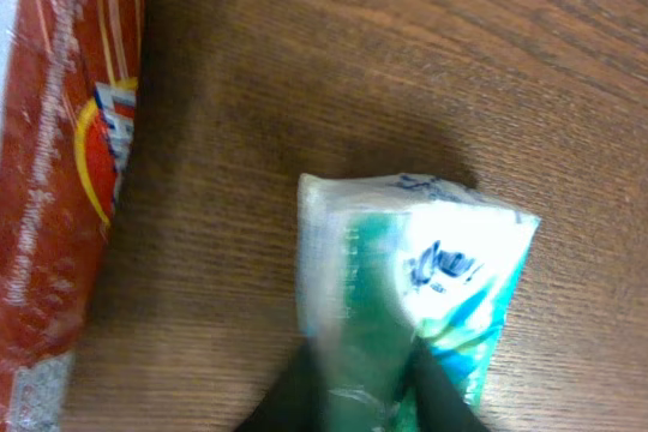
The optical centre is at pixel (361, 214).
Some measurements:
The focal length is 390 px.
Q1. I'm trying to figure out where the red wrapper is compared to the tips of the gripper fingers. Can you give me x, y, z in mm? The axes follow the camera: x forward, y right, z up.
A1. (-33, -48, 62)

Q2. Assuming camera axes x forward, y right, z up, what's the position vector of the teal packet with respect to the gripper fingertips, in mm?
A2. (-16, 11, 29)

